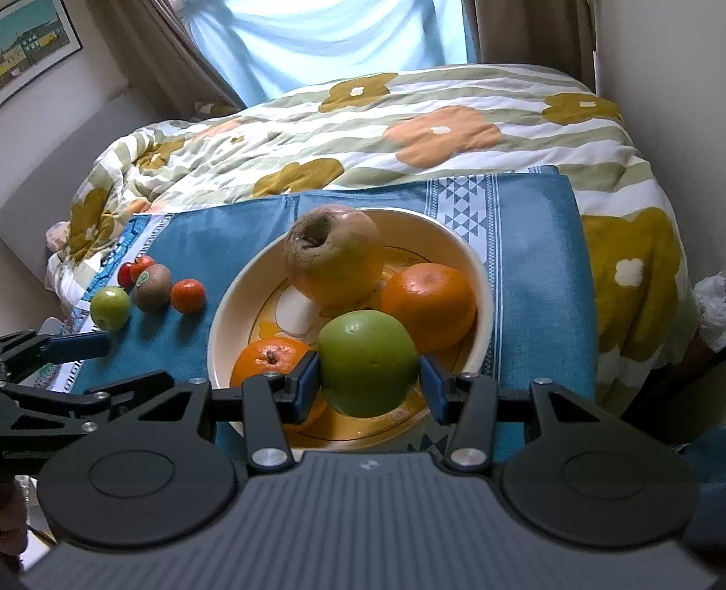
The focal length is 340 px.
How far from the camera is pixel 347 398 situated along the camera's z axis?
13.0 cm

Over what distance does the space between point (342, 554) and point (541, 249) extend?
10.04 inches

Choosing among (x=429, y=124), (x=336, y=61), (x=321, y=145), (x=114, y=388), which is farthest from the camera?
(x=336, y=61)

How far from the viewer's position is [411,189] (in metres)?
0.338

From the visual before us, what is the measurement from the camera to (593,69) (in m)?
0.884

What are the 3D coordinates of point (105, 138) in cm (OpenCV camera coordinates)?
(-127.9, -69.3, 116.8)

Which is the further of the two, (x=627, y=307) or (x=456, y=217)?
(x=627, y=307)

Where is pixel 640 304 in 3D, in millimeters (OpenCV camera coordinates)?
(398, 35, 374)

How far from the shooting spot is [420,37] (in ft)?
3.948

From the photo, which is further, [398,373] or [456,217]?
[456,217]

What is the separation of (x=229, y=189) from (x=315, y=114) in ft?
1.332

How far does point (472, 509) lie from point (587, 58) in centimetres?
145.8

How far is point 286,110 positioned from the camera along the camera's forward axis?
3.754 ft

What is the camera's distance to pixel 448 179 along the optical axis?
1.064 ft

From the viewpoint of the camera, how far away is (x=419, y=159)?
715 mm

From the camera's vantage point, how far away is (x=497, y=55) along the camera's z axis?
1.059m

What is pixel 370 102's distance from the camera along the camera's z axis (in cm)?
97.4

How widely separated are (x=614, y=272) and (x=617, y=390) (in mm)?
178

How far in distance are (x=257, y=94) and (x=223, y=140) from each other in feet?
2.193

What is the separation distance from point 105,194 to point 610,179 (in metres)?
1.480

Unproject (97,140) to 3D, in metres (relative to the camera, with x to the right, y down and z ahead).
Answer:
(-1.295, -0.672, 1.132)

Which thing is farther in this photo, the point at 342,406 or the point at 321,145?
the point at 321,145

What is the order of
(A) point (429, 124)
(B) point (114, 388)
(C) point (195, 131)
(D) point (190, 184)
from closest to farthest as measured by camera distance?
(B) point (114, 388) → (A) point (429, 124) → (D) point (190, 184) → (C) point (195, 131)
